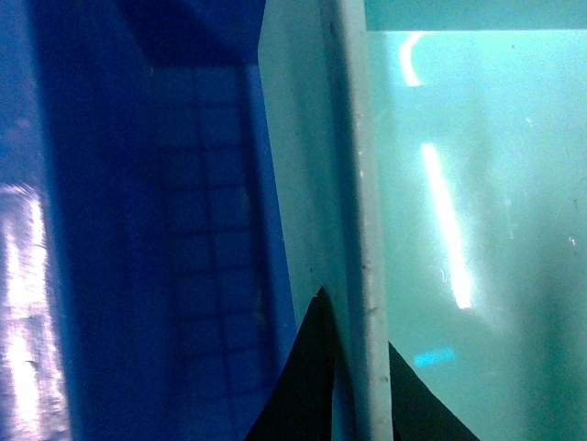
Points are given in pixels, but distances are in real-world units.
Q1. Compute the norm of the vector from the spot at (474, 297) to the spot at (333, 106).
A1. 13.4 centimetres

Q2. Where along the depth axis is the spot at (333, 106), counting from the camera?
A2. 6.4 centimetres

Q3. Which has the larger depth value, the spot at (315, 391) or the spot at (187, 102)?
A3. the spot at (187, 102)

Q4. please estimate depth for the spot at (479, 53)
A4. 16.6 centimetres

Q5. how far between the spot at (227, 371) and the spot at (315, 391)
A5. 20.1 centimetres

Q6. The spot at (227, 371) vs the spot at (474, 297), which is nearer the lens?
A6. the spot at (474, 297)

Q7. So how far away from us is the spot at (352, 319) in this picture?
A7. 6.9 centimetres

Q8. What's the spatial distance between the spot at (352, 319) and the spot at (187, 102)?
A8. 22.7 centimetres

